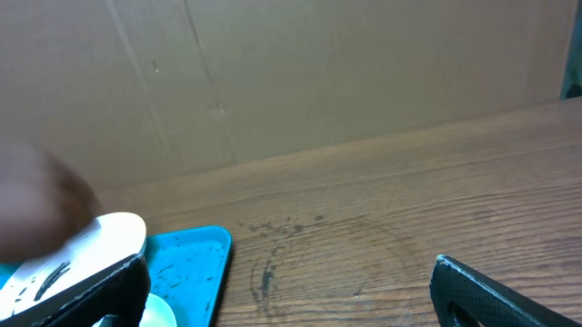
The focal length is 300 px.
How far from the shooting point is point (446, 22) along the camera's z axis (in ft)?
1.687

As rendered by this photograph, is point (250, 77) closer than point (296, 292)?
No

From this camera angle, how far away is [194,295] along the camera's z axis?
0.331m

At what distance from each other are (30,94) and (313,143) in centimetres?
58.9

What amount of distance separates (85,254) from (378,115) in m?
0.558

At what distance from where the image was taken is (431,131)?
57.7cm

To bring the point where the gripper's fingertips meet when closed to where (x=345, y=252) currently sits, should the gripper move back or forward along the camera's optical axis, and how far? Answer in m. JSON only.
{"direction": "forward", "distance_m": 0.248}

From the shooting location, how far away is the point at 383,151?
548mm

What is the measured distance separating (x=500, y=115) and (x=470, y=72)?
0.107 meters

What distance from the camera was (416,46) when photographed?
21.05 inches

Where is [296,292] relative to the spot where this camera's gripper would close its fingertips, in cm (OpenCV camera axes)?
(0.9, 10.2, 21.5)

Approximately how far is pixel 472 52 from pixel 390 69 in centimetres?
14.8

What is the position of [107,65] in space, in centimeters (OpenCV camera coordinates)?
(-35.0, -18.7, 56.7)

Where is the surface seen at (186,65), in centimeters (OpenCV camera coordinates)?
(-19.4, -18.5, 56.3)

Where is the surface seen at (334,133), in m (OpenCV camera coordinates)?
(0.095, -0.061, 0.614)

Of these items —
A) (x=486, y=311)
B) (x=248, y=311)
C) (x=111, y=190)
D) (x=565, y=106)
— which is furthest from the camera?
(x=111, y=190)

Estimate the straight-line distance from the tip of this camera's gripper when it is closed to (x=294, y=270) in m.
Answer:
0.259

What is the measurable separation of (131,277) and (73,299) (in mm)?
22

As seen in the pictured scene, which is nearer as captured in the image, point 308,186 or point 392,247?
point 392,247

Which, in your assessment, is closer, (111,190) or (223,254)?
(223,254)

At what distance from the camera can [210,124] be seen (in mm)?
614

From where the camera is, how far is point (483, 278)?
0.074 m

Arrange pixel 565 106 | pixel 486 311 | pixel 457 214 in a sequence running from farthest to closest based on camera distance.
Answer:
1. pixel 565 106
2. pixel 457 214
3. pixel 486 311

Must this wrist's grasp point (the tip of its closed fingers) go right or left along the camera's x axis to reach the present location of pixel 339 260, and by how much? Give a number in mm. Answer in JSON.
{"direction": "right", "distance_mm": 59}

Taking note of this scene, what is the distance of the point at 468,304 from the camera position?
0.248ft

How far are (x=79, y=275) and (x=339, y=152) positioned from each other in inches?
18.25

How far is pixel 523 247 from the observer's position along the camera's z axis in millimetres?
295
